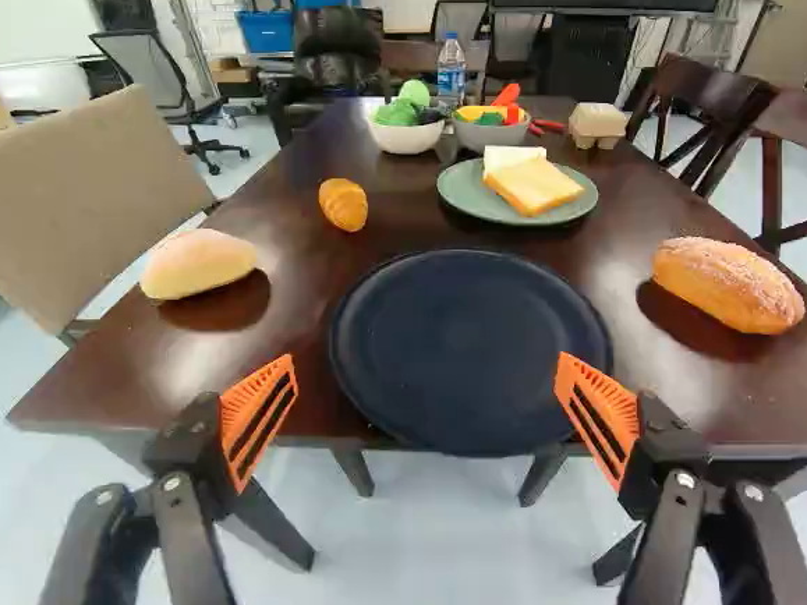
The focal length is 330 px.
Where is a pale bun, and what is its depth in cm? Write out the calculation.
Pixel: (200, 264)
Endpoints: (187, 231), (205, 290)
Size in pixels = √((205 − 187)² + (290 − 231)²) = 62 px
True size ≈ 6.6 cm
Depth = focal length × true size ÷ size in pixels = 330 × 6.6 ÷ 62 = 35.1 cm
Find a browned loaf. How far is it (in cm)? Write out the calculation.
Pixel: (729, 286)
Endpoints: (710, 315), (749, 249)
Size in pixels = √((749 − 710)² + (315 − 249)²) = 77 px
True size ≈ 7.3 cm
Depth = focal length × true size ÷ size in pixels = 330 × 7.3 ÷ 77 = 31.3 cm
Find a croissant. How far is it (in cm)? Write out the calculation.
Pixel: (344, 204)
Endpoints: (319, 205), (367, 205)
Size in pixels = 367 − 319 = 48 px
True size ≈ 6.8 cm
Depth = focal length × true size ÷ size in pixels = 330 × 6.8 ÷ 48 = 46.8 cm
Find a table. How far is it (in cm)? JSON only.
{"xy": [386, 229], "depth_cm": 47.8}
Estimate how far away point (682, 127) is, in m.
3.320
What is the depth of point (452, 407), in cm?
26.1
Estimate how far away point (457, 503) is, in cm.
83.3
